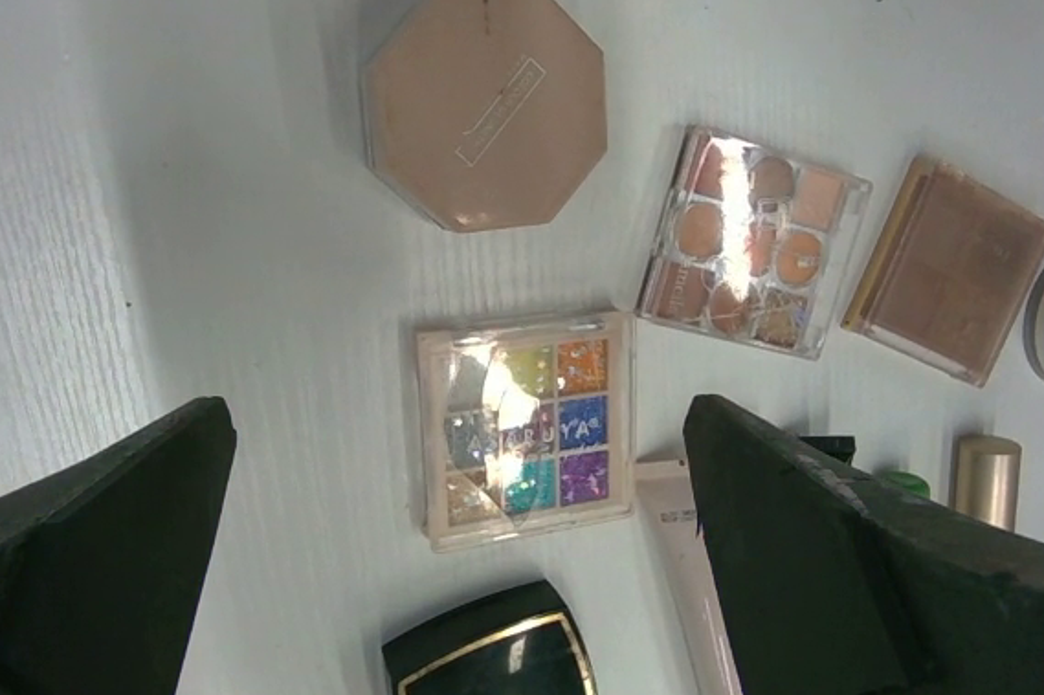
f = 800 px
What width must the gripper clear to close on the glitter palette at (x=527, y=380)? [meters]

0.070 m

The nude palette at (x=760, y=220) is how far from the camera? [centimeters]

26.5 cm

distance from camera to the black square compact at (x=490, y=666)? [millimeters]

253 mm

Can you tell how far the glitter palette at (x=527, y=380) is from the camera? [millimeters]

252 mm

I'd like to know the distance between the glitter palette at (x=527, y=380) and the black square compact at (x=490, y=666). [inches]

3.7 in

